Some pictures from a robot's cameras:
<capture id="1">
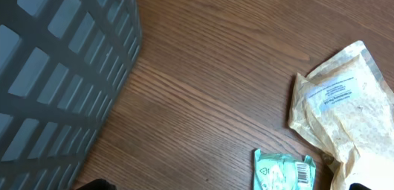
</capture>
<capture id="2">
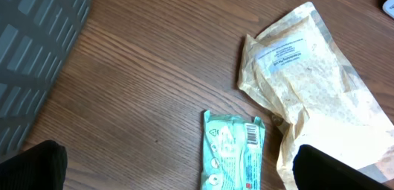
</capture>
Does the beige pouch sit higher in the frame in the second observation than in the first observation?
Yes.
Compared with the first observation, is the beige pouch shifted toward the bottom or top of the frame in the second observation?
Top.
